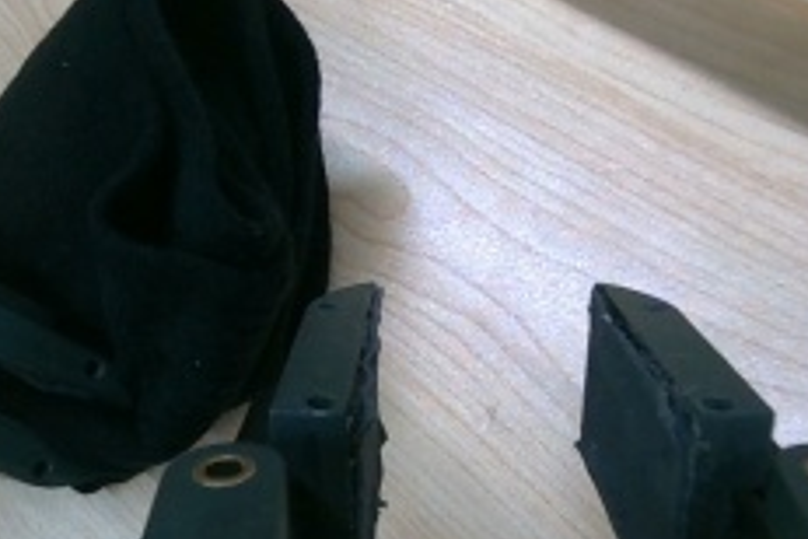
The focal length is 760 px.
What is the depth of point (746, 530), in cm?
7.0
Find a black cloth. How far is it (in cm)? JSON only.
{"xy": [127, 197], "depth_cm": 12.4}
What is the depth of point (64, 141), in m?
0.128
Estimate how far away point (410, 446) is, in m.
0.146
